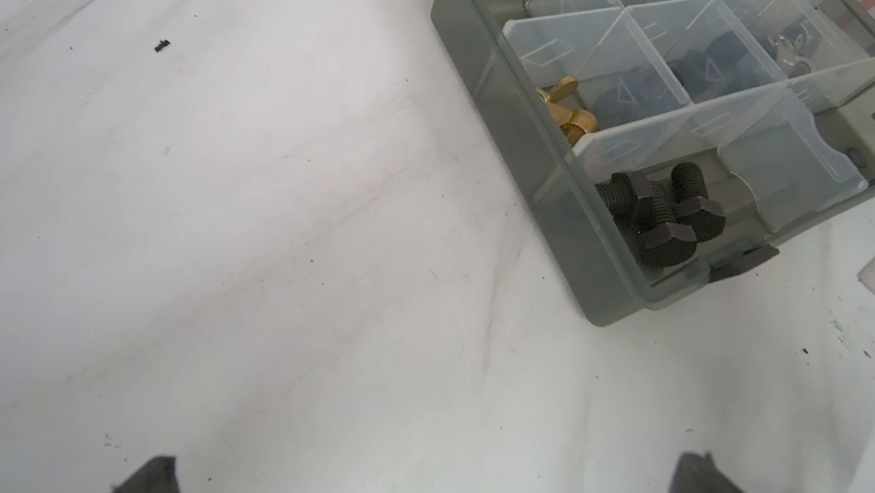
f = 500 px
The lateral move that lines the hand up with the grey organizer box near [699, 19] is 0.16 metres to the right.
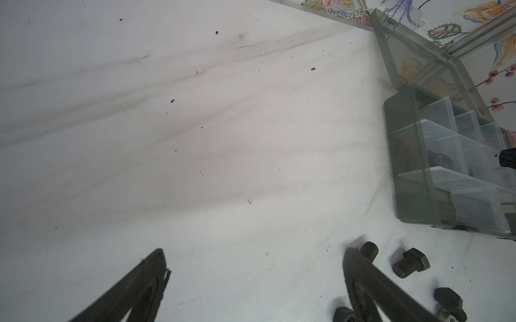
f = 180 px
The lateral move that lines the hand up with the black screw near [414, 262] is 0.20 metres to the right.
